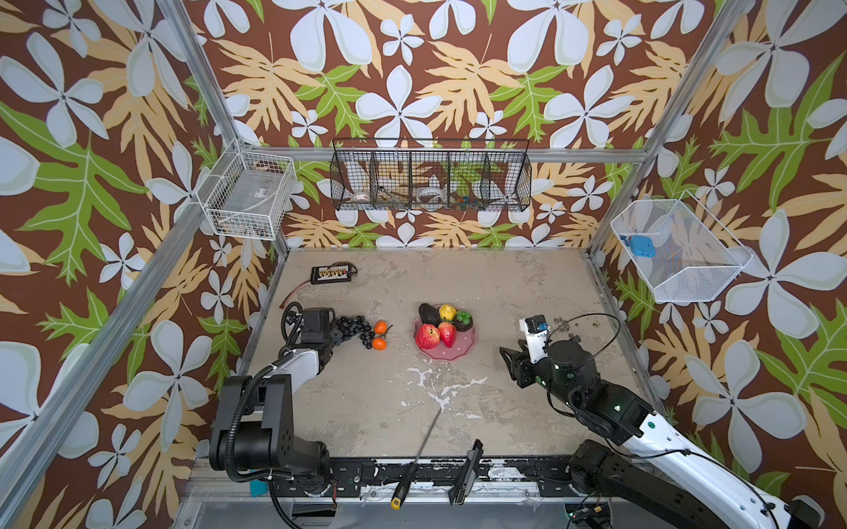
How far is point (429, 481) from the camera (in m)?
0.764
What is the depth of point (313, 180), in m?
1.032
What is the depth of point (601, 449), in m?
0.670
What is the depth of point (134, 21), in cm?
61.4
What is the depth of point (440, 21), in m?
0.708
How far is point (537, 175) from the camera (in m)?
1.023
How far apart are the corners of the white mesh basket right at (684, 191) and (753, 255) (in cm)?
25.0
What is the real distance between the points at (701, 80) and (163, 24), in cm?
122.7
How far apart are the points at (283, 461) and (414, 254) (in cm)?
85.0
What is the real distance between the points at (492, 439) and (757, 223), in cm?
73.1
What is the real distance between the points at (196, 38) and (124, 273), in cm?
56.3
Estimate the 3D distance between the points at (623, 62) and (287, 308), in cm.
100.2
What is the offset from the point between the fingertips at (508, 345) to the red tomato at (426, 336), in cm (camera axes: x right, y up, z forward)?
-18.9, -0.3, 15.5
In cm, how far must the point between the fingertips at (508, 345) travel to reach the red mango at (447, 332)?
22.3
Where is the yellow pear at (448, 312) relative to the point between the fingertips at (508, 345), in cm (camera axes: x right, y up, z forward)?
-12.2, 5.6, 23.5
